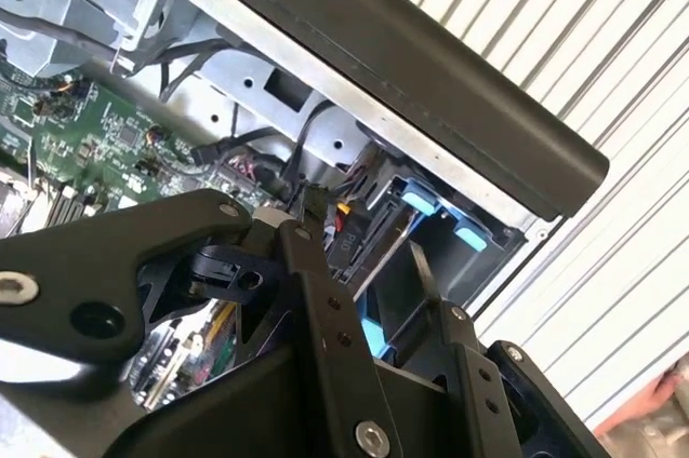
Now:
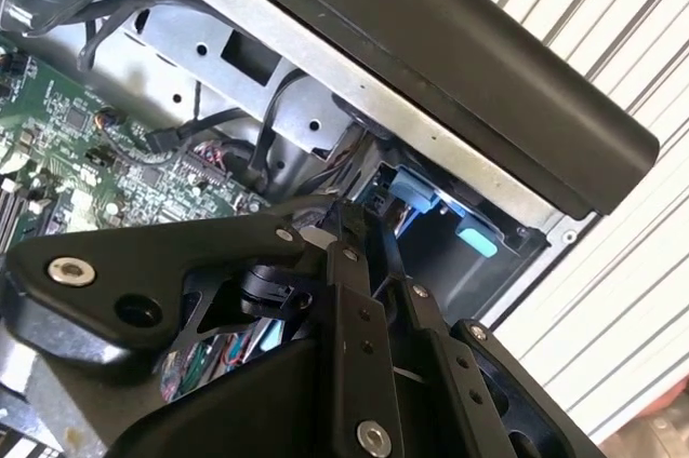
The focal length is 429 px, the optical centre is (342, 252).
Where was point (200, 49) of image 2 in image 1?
[247, 82]
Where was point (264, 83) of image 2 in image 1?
[298, 110]
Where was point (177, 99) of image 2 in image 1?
[215, 119]
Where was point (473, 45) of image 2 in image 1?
[466, 90]
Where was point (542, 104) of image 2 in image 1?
[519, 133]
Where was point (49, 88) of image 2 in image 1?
[106, 109]
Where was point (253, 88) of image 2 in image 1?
[289, 113]
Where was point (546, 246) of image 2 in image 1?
[525, 242]
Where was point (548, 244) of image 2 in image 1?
[526, 240]
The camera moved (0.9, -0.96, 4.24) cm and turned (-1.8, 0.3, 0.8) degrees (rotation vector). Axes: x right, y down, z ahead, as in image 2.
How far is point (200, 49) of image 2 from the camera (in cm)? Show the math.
Same point in image 1: (247, 82)
Lens distortion: small
Without the rotation = (247, 82) rotated by (1.8, -0.3, -0.8) degrees = (241, 67)
Shift in x = 241 - 200 = 41 px
Pixels from centre = 241 - 342 = -101 px
Depth = (focal length × move right - pixels from centre × move ahead) / shift = (429 × 0.9 - (-101) × 4.24) / 41 = (386.1 - (-428.24)) / 41 = 814.34 / 41 = 19.9 cm
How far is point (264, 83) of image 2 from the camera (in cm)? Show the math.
Same point in image 1: (298, 110)
Lens distortion: small
Without the rotation = (298, 110) rotated by (1.8, -0.3, -0.8) degrees = (293, 95)
Shift in x = 293 - 264 = 29 px
Pixels from centre = 293 - 342 = -49 px
Depth = (focal length × move right - pixels from centre × move ahead) / shift = (429 × 0.9 - (-49) × 4.24) / 29 = (386.1 - (-207.76)) / 29 = 593.86 / 29 = 20.5 cm
